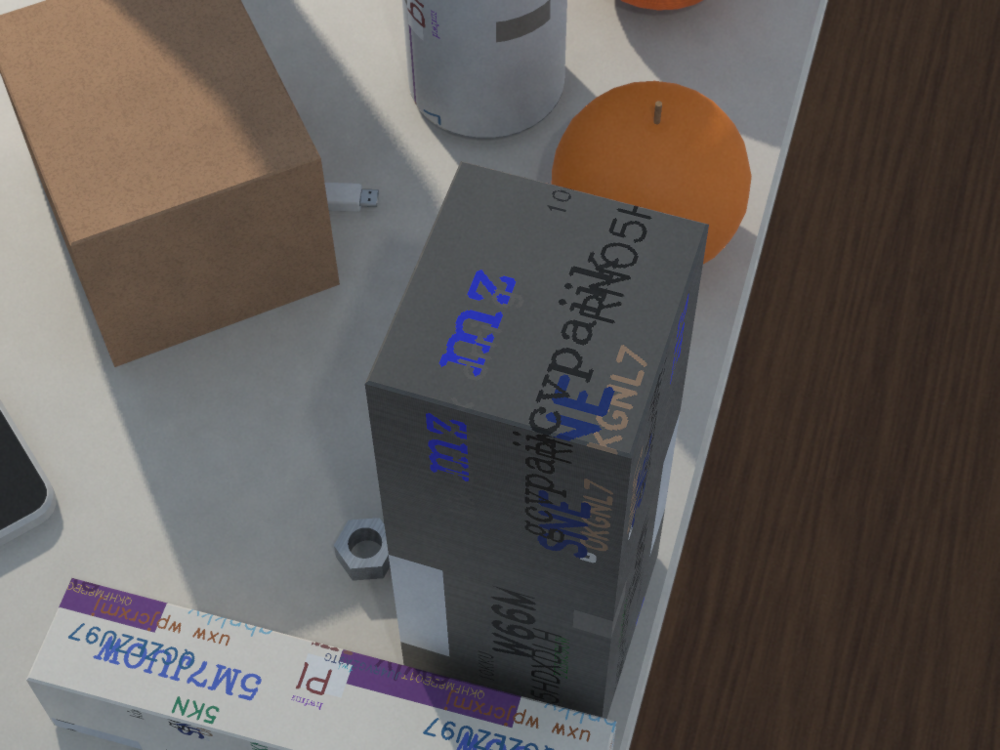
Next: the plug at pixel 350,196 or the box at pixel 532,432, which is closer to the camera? The box.
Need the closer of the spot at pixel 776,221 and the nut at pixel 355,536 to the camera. The nut at pixel 355,536.
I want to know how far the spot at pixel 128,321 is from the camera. 26 in.
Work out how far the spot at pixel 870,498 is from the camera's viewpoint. 62 in.
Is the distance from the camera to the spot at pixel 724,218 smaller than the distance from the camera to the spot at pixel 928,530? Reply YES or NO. YES.
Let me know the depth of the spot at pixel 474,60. 27 in.
